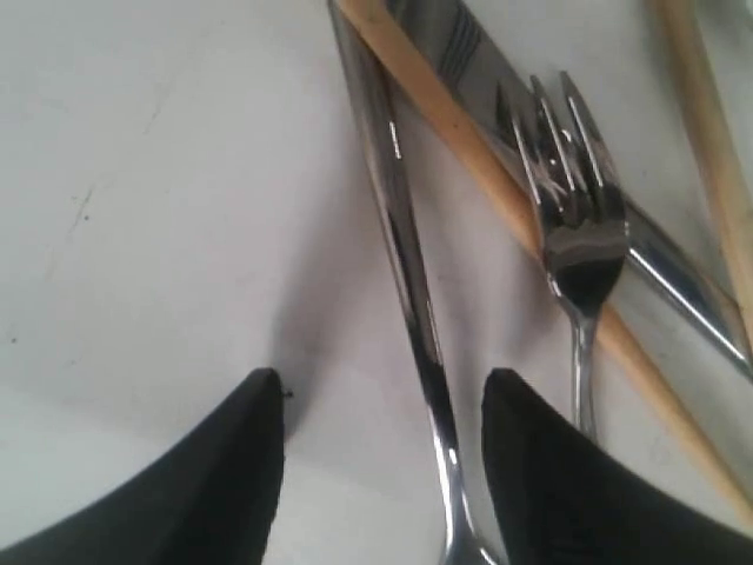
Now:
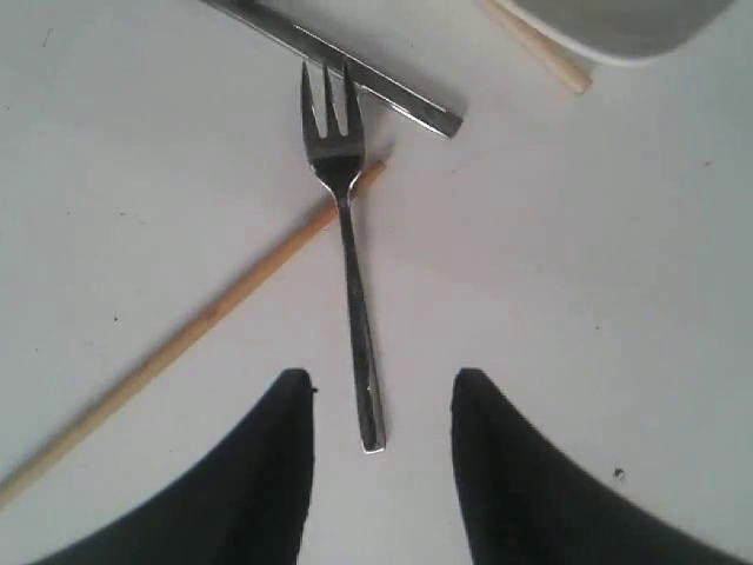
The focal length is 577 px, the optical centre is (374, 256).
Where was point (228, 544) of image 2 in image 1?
on the gripper
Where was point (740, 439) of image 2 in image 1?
out of view
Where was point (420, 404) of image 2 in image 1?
out of view
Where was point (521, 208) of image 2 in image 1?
out of view
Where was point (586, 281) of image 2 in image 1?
out of view
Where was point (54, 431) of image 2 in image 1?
out of view
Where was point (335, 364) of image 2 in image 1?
out of view
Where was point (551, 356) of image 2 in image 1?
out of view
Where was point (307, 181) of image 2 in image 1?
hidden
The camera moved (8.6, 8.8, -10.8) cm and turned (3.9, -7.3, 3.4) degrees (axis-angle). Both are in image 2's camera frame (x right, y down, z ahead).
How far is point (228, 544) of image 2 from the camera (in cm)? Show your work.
Match in image 1: it moves with the camera, so can't triangulate
Depth by eye ≈ 7.8 cm
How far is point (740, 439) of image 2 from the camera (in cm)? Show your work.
Match in image 1: out of view, so can't triangulate
Depth by eye ≈ 23.9 cm
